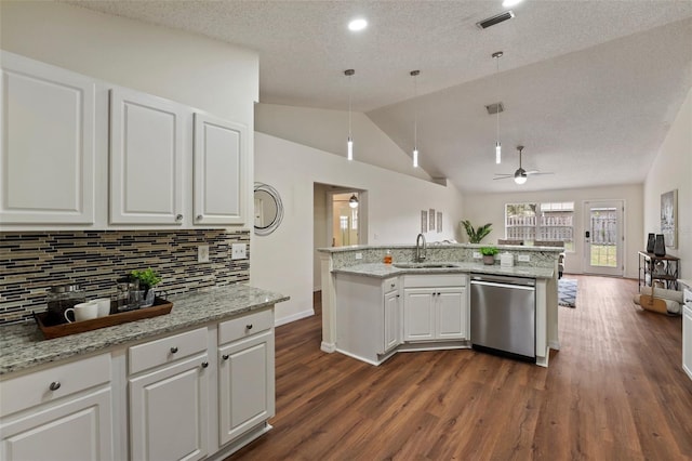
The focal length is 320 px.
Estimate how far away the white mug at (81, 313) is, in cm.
149.9
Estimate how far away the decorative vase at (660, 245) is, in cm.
540.8
